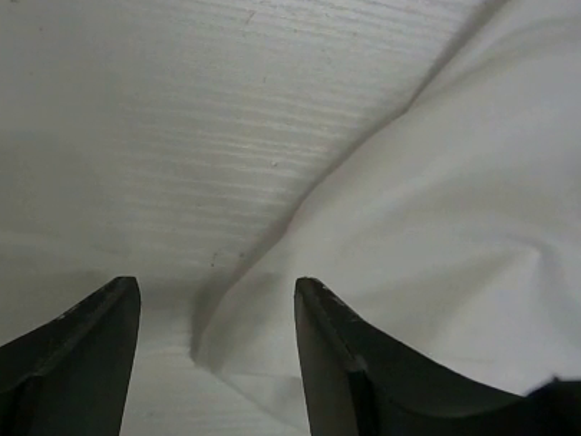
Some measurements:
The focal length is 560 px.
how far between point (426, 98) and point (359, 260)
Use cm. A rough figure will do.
~5 cm

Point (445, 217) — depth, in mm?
I'd say 190 mm.

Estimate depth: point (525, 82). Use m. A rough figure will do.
Roughly 0.19 m.

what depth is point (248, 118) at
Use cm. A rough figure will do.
Maybe 16 cm.

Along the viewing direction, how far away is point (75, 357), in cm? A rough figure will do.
9 cm.

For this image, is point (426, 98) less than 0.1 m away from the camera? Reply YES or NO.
NO

